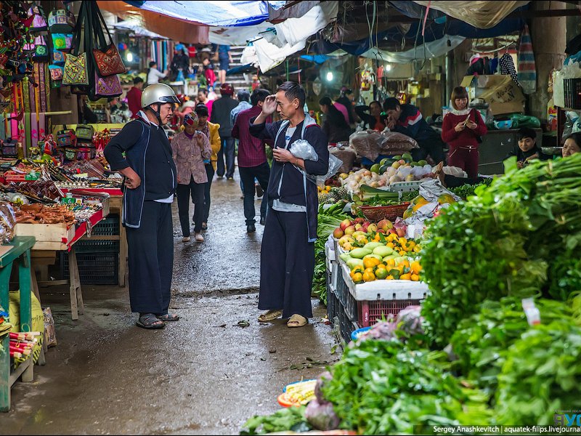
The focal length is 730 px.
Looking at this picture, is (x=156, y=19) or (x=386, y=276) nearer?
(x=386, y=276)

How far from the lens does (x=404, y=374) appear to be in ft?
10.9

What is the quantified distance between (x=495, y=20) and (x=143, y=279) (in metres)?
3.95

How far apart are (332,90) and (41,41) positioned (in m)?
14.0

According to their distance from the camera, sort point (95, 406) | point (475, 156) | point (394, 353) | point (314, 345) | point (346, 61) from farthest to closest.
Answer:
point (346, 61), point (475, 156), point (314, 345), point (95, 406), point (394, 353)

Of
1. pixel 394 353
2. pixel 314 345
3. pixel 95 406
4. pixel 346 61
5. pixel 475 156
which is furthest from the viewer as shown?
pixel 346 61

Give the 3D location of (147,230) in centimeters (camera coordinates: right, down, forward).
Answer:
(-124, 11, 634)

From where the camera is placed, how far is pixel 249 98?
13977 mm

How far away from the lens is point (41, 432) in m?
4.29

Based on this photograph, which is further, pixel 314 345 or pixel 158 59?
pixel 158 59

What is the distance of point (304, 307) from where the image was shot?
255 inches

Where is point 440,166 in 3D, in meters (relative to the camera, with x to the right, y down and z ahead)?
(1.80, -0.62, 8.79)

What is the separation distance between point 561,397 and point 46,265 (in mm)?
5522

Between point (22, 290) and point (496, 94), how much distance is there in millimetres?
9621

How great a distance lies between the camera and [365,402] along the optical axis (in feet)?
10.8

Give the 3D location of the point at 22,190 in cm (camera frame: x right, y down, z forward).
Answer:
(-259, -27, 711)

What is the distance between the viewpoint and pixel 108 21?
52.3 feet

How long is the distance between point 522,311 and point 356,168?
8.19 m

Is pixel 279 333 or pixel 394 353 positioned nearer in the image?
pixel 394 353

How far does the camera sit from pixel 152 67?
23436 mm

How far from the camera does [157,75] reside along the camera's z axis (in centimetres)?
2336

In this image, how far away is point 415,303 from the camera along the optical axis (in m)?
5.08

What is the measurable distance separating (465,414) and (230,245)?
7515 millimetres
